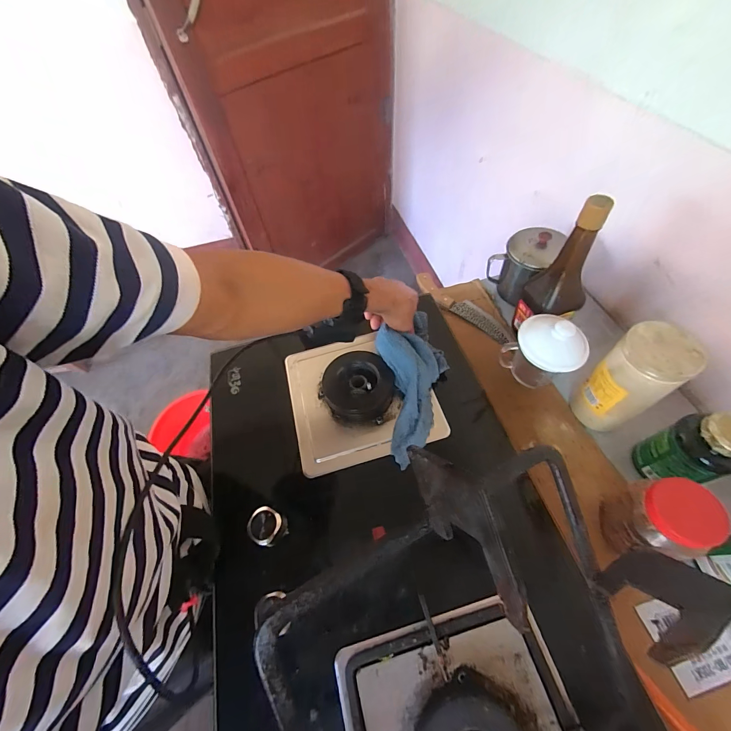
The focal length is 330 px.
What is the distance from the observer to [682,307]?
0.54 metres

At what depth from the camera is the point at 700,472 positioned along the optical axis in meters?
0.42

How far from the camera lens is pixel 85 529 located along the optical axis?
213 millimetres

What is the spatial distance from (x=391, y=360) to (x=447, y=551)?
0.845ft

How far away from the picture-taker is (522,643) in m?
0.34

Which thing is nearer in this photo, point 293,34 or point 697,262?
point 697,262

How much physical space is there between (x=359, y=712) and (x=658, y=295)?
0.73 meters

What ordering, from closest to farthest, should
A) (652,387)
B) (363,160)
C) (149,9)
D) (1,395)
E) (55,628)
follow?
1. (1,395)
2. (55,628)
3. (652,387)
4. (149,9)
5. (363,160)

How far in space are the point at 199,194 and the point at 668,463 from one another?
6.151 feet

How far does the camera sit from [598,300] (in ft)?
2.22

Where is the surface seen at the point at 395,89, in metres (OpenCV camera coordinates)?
(0.114, -1.054, 1.267)

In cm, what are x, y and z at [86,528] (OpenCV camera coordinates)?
(-18.0, 10.6, 21.5)

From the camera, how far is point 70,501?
205 millimetres

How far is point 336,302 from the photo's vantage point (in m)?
0.37

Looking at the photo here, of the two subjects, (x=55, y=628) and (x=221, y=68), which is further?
(x=221, y=68)

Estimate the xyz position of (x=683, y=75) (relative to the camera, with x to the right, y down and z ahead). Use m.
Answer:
(0.445, -0.406, 0.465)

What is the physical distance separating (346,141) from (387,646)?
1700 mm

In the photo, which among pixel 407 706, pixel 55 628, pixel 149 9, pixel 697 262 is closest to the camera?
pixel 55 628

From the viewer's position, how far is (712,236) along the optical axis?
487mm

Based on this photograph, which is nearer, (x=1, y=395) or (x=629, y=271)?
(x=1, y=395)

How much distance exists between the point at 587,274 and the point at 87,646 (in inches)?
35.36

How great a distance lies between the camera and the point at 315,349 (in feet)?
1.88

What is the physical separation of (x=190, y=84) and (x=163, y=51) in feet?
0.37
